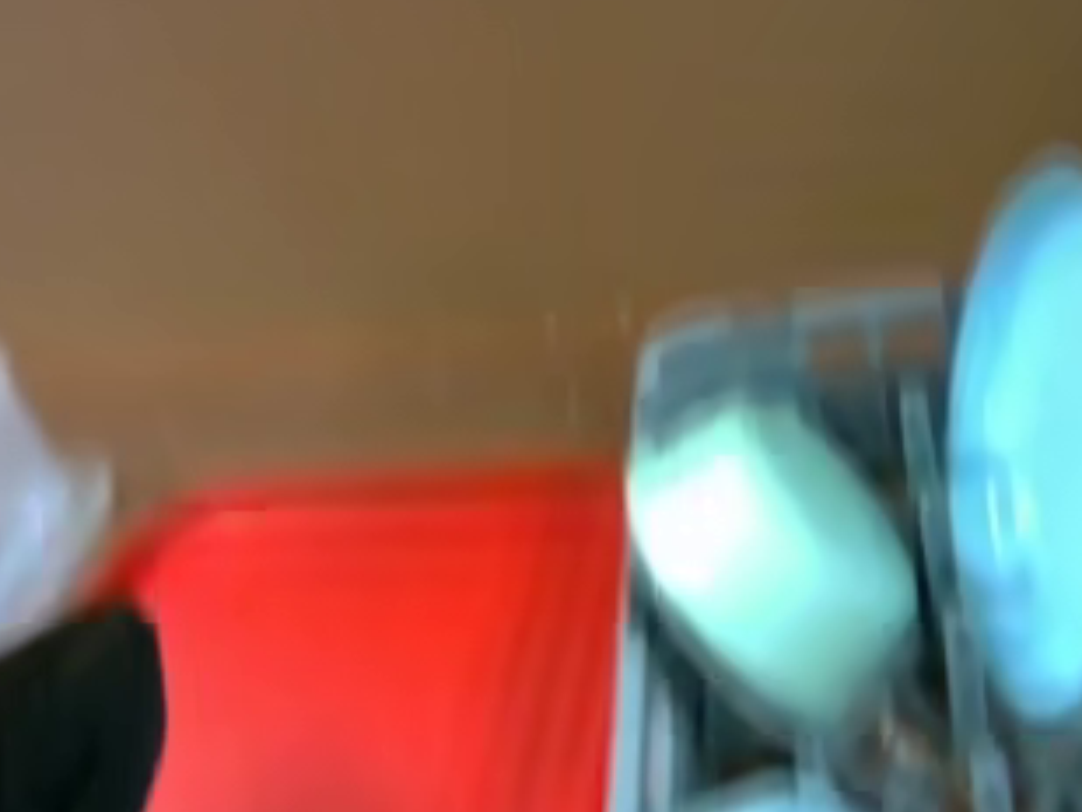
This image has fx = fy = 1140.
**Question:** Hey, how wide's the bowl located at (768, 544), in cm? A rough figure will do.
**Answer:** It measures about 11 centimeters.

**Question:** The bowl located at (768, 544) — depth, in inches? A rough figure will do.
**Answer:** Estimated at 15 inches.

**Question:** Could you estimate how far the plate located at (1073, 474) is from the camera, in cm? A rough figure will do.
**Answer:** Close to 42 centimeters.

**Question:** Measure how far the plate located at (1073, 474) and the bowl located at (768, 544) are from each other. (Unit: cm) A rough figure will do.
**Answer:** Best guess: 12 centimeters.

